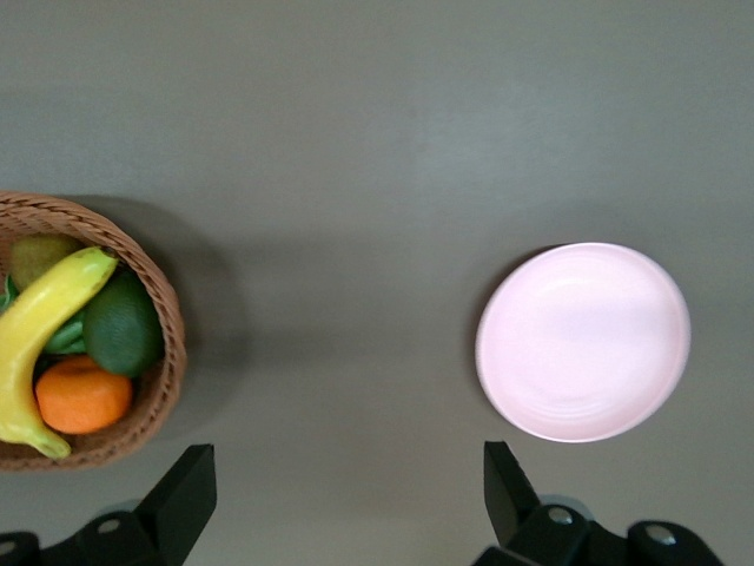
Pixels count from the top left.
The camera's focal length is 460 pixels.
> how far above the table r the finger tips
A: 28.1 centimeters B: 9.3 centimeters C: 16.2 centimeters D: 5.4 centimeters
A
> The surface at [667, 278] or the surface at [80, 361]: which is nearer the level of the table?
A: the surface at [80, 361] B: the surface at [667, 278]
B
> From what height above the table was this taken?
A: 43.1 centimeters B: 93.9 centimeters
A
